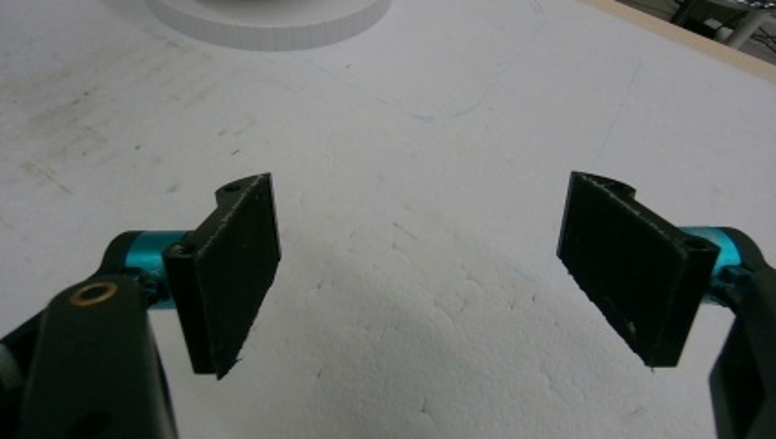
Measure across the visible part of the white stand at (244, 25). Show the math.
Real span ~ 11.8 cm
Opposite edges: (171, 25), (368, 25)
Apparent span = 368 - 171 = 197 px
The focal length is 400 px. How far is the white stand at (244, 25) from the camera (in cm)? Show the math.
Depth = focal length * real span / apparent span = 400 * 11.8 / 197 = 24.0 cm
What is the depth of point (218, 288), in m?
0.079
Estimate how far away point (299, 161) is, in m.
0.189
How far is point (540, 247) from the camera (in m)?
0.176
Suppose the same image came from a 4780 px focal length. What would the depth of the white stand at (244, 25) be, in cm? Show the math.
Depth = focal length * real span / apparent span = 4780 * 11.8 / 197 = 286.3 cm
